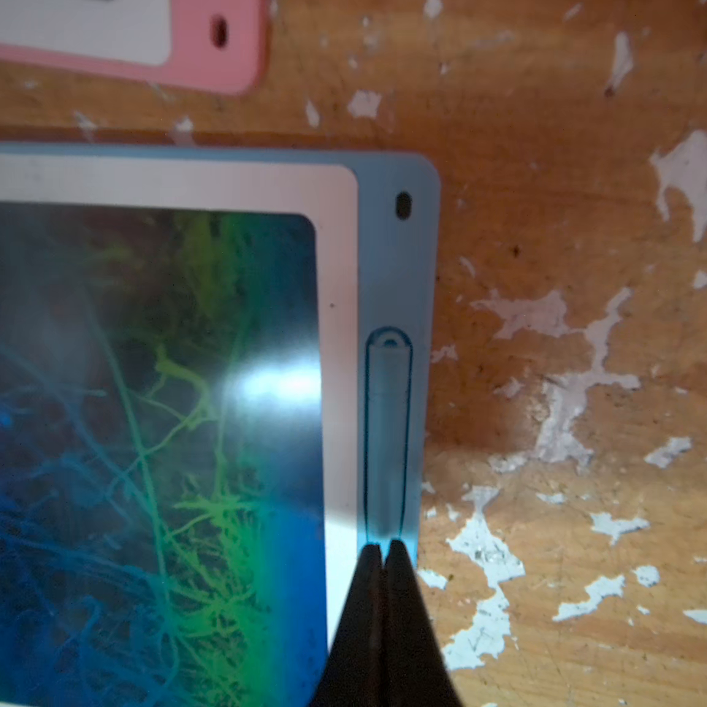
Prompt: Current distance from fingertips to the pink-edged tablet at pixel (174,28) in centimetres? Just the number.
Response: 11.2

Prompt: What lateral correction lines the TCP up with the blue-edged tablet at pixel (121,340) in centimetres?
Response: left by 6.1

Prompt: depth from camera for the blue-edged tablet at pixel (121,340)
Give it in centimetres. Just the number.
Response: 9.4

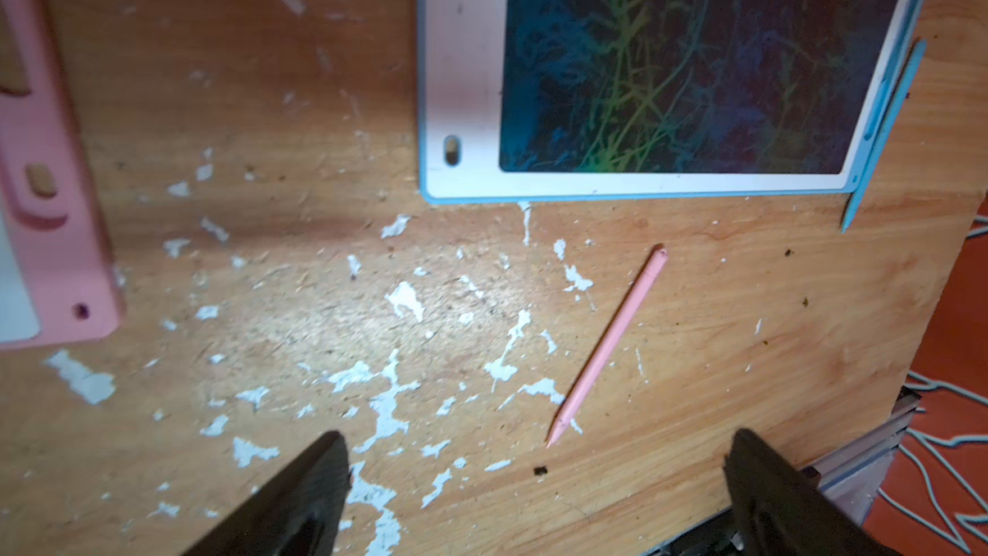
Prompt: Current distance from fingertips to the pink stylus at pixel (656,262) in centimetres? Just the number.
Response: 12.6

